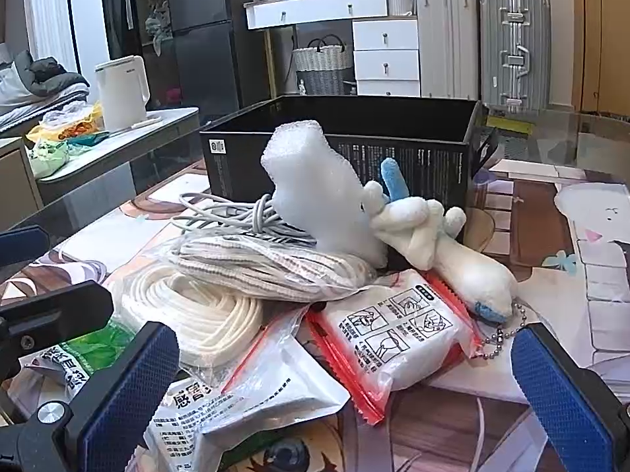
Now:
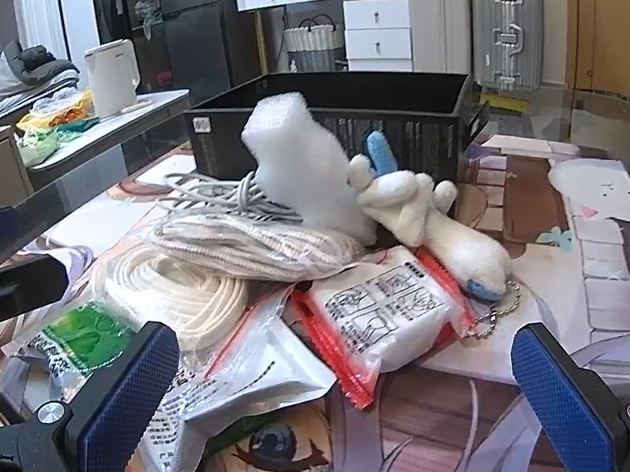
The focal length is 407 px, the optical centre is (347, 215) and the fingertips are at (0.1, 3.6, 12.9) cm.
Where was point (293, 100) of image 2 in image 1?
[311, 127]
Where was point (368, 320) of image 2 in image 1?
[381, 340]
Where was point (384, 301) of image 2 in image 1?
[395, 322]
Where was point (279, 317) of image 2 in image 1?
[293, 336]
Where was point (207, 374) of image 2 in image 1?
[223, 389]
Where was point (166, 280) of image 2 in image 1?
[182, 298]
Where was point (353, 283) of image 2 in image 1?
[366, 305]
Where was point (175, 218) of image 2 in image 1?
[193, 237]
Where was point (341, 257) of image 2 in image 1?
[355, 279]
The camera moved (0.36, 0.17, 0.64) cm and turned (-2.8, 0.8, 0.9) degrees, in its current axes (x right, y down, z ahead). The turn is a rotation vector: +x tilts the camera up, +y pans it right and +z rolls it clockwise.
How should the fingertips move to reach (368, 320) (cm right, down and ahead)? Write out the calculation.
Match in image 1: (381, 340)
Lens distortion: small
Without the rotation = (381, 340) rotated by (2.8, -0.8, -0.9) degrees = (377, 318)
Parallax in x = 377 − 368 = 9 px, too small to triangulate
Depth ≈ 14.4 cm
Right of the camera = (x − centre x) × depth / focal length = (368 − 347) × 14.4 / 407 = 0.7 cm
Down from the camera = (y − centre y) × depth / focal length = (320 − 215) × 14.4 / 407 = 3.7 cm
From the fingertips = (right, down, depth) − fingertips = (0.7, 3.7, 14.4) − (0.1, 3.6, 12.9) = (0.6, 0.1, 1.5) cm
Would closing now pinch that exact spot? maybe
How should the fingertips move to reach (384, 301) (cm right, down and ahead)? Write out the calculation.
Match in image 1: (395, 322)
Lens distortion: small
Without the rotation = (395, 322) rotated by (2.8, -0.8, -0.9) degrees = (390, 300)
Parallax in x = 390 − 384 = 6 px, too small to triangulate
Depth ≈ 15.1 cm
Right of the camera = (x − centre x) × depth / focal length = (384 − 347) × 15.1 / 407 = 1.4 cm
Down from the camera = (y − centre y) × depth / focal length = (301 − 215) × 15.1 / 407 = 3.2 cm
From the fingertips = (right, down, depth) − fingertips = (1.4, 3.2, 15.1) − (0.1, 3.6, 12.9) = (1.3, -0.4, 2.2) cm
Would closing now pinch that exact spot? no
